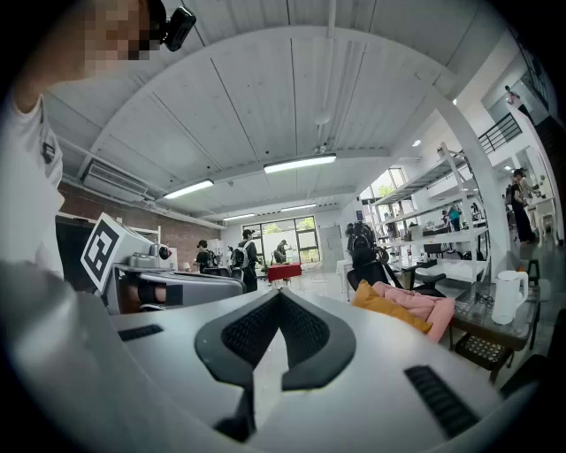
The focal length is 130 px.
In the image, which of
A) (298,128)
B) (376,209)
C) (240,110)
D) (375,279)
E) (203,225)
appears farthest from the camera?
(376,209)

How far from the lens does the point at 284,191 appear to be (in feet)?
12.434

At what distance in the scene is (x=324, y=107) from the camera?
3.804 feet

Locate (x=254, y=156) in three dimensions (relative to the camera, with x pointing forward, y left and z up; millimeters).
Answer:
(2173, 504, 1188)

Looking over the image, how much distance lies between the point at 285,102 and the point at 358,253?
188.2cm

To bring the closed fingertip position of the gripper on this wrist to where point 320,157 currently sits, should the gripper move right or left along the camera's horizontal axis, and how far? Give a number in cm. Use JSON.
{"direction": "right", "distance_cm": 57.9}

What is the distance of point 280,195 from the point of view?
4064mm

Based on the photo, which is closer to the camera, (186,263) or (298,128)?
(298,128)

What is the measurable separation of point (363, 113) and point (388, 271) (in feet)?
6.691

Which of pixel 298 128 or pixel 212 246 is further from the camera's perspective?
pixel 212 246

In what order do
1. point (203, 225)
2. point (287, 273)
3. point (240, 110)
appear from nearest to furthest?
point (240, 110) → point (287, 273) → point (203, 225)

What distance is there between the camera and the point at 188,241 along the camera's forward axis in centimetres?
391.5

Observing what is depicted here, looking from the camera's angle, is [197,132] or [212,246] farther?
[212,246]

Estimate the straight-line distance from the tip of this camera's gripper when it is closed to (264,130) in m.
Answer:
2.092

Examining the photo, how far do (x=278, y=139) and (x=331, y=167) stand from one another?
1515 mm

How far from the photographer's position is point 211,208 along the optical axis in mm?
4156

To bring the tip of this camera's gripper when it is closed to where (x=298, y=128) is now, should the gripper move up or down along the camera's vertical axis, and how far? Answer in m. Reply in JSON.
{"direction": "up", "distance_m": 1.432}

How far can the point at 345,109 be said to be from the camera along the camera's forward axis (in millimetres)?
1343

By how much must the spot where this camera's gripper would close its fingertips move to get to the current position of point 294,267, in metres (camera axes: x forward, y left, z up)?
(3.131, -0.284, -1.046)

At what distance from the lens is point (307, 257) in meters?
4.928

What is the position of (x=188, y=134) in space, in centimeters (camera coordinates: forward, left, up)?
(142.9, 131.4, 124.1)

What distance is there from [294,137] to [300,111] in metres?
0.459

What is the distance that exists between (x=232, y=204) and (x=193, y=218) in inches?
55.03

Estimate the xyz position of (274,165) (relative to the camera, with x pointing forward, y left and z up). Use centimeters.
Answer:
(193.9, 12.8, 89.8)

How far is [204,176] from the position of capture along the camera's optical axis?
8.067 ft

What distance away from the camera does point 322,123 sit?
1311 mm

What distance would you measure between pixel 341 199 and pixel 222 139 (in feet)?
14.991
